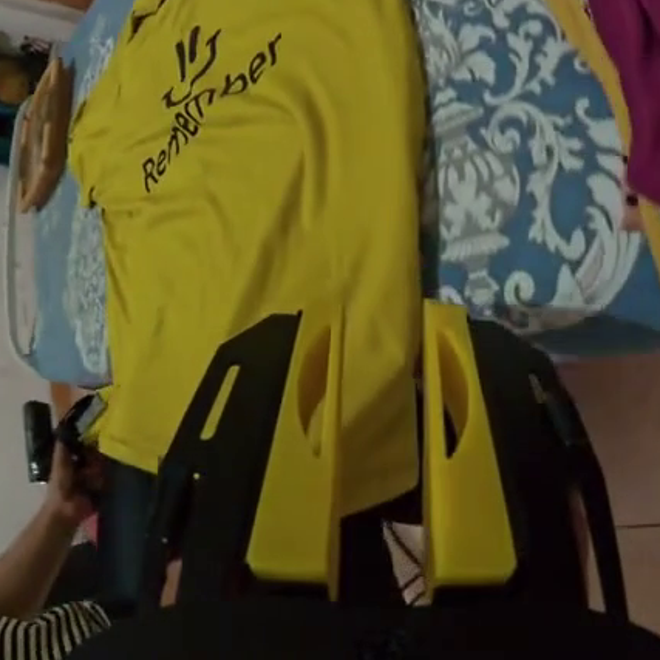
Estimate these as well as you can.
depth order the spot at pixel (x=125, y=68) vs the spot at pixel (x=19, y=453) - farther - the spot at pixel (x=19, y=453)
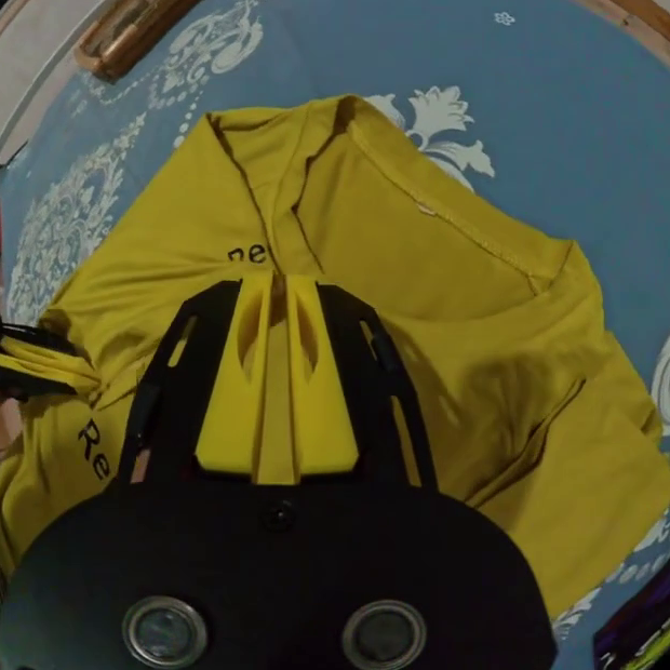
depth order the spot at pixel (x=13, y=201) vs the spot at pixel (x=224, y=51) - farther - the spot at pixel (x=13, y=201)
